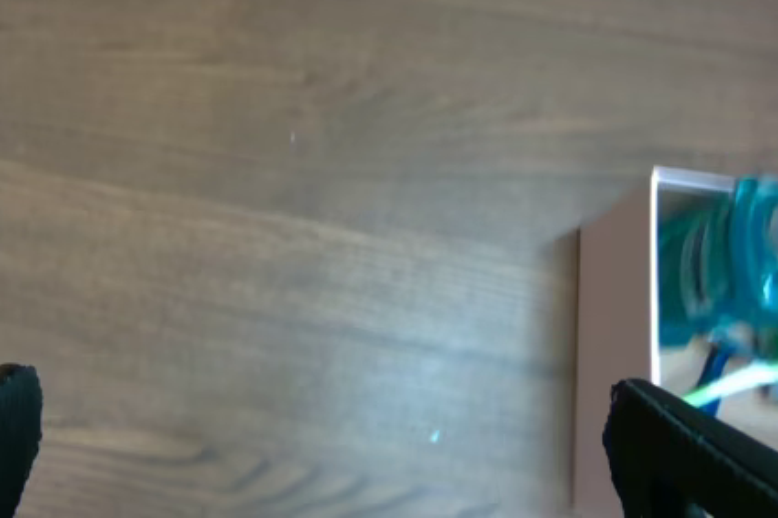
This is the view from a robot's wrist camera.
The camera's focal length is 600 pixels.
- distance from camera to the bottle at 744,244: 289 millimeters
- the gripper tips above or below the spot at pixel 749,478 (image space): above
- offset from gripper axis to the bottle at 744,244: right by 208 millimeters, down by 79 millimeters
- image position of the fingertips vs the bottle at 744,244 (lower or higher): lower
